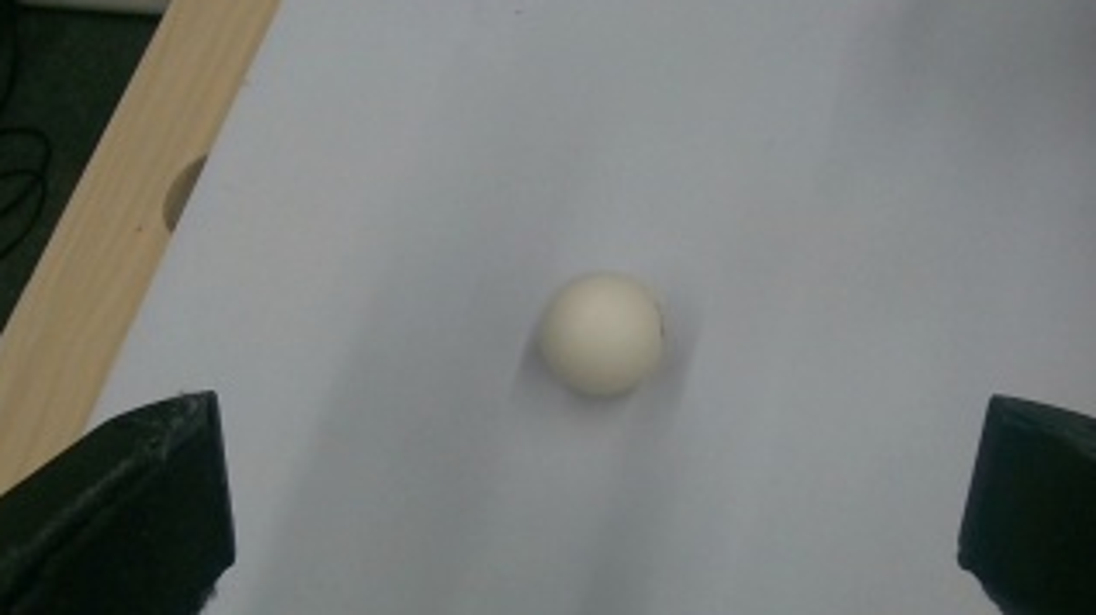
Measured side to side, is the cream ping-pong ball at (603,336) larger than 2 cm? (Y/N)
Y
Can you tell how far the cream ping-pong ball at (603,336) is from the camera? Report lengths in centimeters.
Approximately 23.0 cm.
